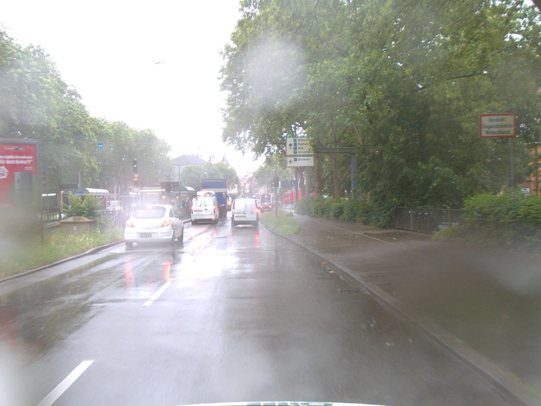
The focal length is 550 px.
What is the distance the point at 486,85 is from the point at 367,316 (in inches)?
953

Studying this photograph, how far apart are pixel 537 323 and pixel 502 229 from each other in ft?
29.9

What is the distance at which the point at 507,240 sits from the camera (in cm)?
1477

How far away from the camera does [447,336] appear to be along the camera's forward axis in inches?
243

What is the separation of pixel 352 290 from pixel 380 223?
17257 mm

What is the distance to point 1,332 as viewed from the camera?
14694 millimetres

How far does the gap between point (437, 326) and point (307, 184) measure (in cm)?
5214

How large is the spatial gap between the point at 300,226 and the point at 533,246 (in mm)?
17316

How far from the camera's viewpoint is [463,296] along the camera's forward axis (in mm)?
8358

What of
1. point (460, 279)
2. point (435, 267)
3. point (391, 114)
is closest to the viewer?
point (460, 279)

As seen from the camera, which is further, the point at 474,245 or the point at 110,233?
the point at 110,233

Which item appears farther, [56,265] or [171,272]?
[171,272]

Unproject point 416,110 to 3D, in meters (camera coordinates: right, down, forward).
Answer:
(6.43, -3.89, 24.18)

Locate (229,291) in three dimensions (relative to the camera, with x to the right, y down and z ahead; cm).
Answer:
(-71, 147, 951)

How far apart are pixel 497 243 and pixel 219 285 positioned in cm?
858

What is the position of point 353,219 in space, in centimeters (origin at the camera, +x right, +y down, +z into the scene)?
(510, 99, 3383)

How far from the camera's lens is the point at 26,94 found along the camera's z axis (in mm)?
45568

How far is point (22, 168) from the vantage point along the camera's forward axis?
1522 centimetres

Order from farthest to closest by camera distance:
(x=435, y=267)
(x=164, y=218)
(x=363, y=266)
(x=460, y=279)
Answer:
(x=164, y=218)
(x=363, y=266)
(x=435, y=267)
(x=460, y=279)

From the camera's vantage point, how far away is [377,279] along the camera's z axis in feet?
35.0

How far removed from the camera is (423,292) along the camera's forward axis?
8.98 meters

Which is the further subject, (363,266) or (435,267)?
(363,266)

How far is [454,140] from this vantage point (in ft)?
79.8
